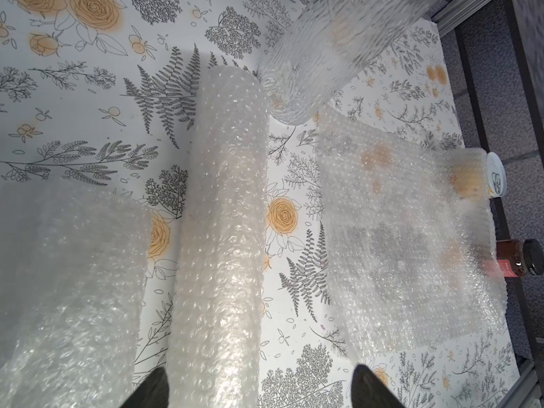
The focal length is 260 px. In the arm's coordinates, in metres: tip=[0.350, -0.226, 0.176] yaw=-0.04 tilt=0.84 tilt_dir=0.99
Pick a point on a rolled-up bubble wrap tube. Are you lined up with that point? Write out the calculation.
Rolled-up bubble wrap tube: pixel (212, 355)
Going straight down, the gripper lands at: (178, 334)
Gap right in the picture ≈ 0.019 m
Gap up in the picture ≈ -0.012 m
Picture right, in the arm's axes = (cos(yaw), sin(yaw)) = (cos(-0.04), sin(-0.04)) = (0.999, -0.040)
Picture up, in the arm's axes = (-sin(yaw), cos(yaw)) = (0.040, 0.999)
Move = gap right × picture right + gap up × picture up = 0.019 × (0.999, -0.040) + (-0.012) × (0.040, 0.999) = (0.019, -0.013) m
Goal = tip + move = (0.350, -0.226) + (0.019, -0.013) = (0.369, -0.239) m
Length of the move = √(0.019² + (-0.013)²) = 0.023 m
Lined up (within 0.02 m)? 0.023 ≥ 0.02, so no
